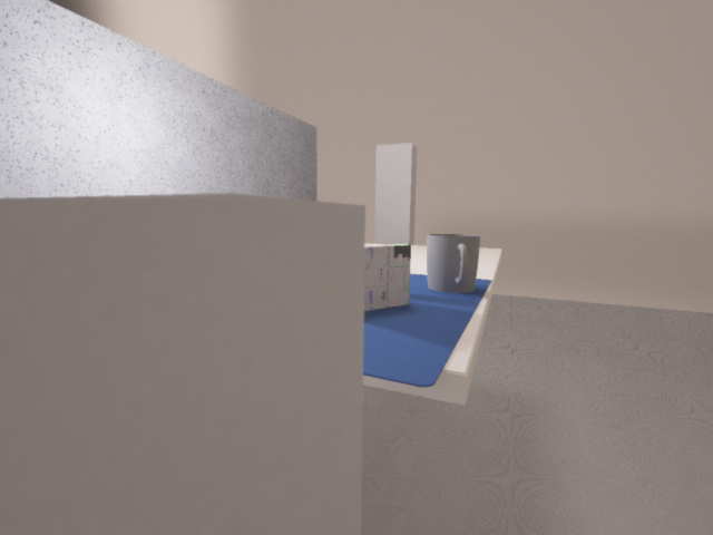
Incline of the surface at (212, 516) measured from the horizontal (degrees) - 90 deg
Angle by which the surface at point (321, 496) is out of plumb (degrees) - 0 deg
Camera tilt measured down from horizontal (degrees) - 8 deg
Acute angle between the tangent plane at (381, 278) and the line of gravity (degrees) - 0 deg
